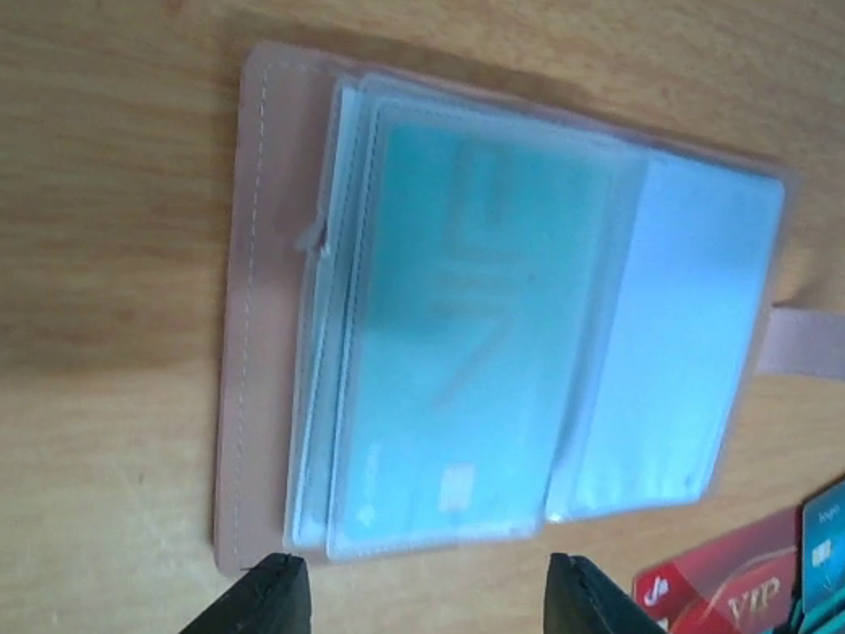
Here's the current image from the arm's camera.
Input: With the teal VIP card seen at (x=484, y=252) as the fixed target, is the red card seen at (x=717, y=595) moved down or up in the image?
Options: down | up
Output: up
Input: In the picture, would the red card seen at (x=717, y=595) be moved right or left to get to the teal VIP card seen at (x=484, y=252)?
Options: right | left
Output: left
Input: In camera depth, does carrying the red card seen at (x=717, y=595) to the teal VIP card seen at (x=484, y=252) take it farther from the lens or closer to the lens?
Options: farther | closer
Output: closer
